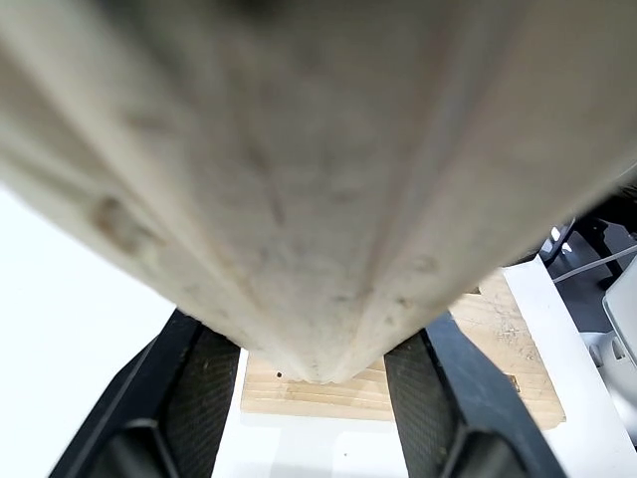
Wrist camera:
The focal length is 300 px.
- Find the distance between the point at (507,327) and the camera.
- 8.3 inches
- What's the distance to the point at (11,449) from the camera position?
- 6.5 inches
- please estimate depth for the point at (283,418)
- 8.1 inches
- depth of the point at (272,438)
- 7.8 inches
